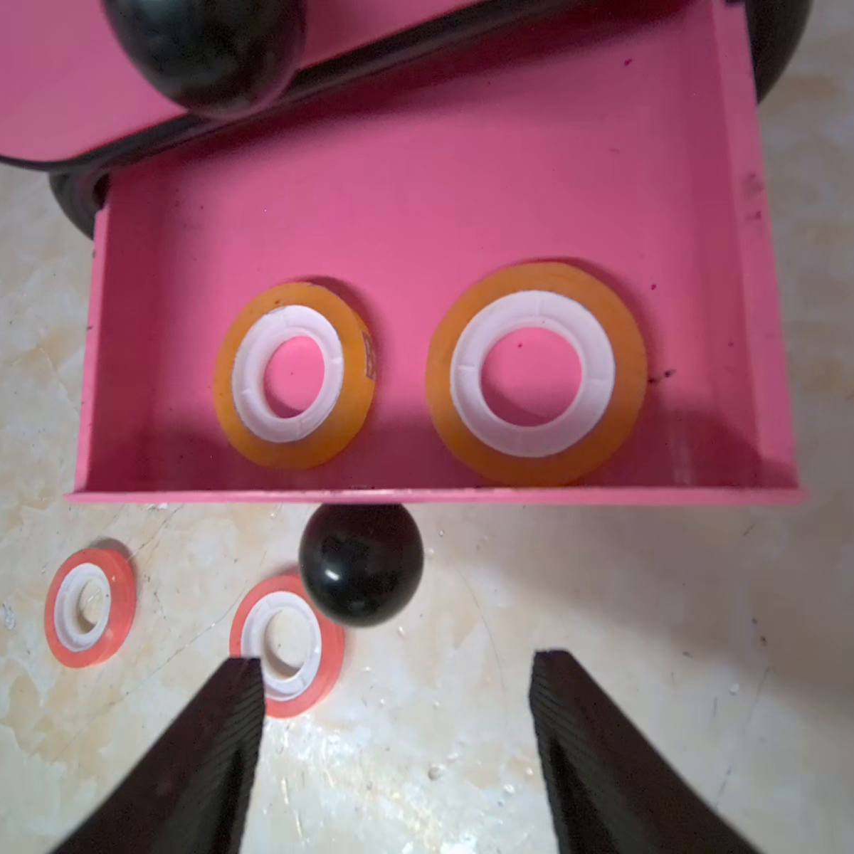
Based on the hand-eye camera, up or down to aim at the pink bottom drawer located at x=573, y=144?
Up.

Where does the pink bottom drawer sit, left or right, with respect to the gripper?
Right.

How far is it, along the gripper's heading, from the fingertips to the pink bottom drawer?
0.08 m.

